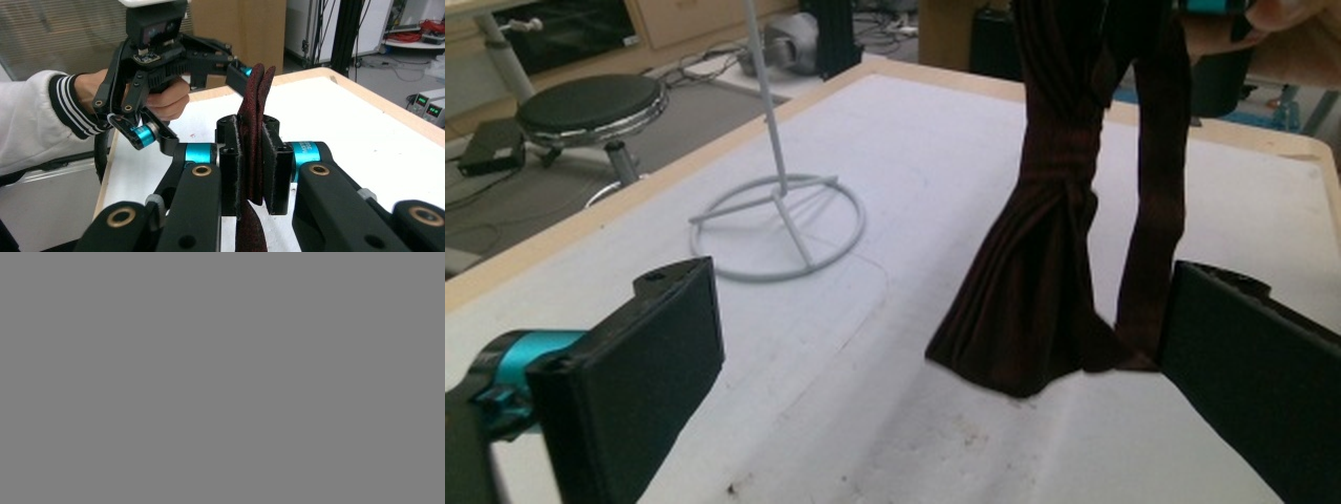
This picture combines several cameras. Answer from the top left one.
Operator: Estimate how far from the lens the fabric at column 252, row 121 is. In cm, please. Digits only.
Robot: 10.1
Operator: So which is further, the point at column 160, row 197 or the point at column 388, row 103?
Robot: point at column 388, row 103
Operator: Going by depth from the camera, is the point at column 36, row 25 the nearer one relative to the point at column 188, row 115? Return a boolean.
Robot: false
